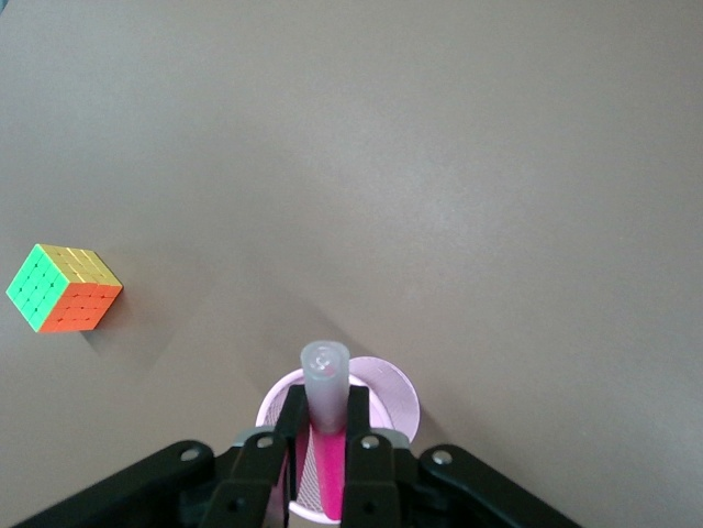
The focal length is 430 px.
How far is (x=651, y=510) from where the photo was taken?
0.28 m

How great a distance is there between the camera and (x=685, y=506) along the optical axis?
0.887 feet

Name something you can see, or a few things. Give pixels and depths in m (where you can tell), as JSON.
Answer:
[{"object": "pink cup", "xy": [389, 399]}, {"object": "pink marker", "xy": [324, 439], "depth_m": 0.160}]

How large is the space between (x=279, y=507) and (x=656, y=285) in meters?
0.29

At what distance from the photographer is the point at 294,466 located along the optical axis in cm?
12.8

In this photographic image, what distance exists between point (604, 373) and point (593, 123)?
6.99 inches

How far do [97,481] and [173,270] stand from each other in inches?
8.89

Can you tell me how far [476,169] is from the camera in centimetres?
33.0

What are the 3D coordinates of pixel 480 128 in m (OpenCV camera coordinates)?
(0.098, -0.110, 0.331)

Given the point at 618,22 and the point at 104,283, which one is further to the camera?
the point at 104,283

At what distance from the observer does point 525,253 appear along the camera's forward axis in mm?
313

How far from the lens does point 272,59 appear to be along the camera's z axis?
0.40 meters

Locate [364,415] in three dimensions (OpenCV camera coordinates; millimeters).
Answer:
(3, 48, 139)

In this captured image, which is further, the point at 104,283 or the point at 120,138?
the point at 120,138

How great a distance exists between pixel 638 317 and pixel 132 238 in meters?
0.45

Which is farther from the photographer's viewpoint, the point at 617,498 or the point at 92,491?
the point at 617,498

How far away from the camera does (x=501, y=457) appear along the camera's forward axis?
30.7 centimetres

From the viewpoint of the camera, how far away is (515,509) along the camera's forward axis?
9.1cm
